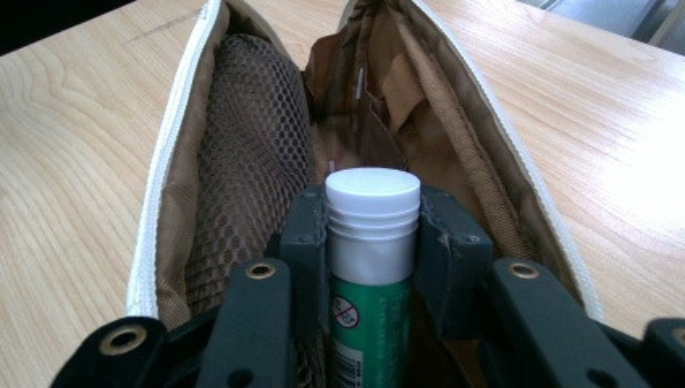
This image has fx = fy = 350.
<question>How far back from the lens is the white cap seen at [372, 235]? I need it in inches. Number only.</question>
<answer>3.4</answer>
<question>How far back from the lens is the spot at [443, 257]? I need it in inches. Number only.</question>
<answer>3.1</answer>
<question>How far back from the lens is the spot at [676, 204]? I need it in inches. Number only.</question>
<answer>7.6</answer>
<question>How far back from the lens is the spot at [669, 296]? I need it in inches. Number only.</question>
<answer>6.5</answer>
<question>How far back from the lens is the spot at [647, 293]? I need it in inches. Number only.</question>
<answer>6.6</answer>
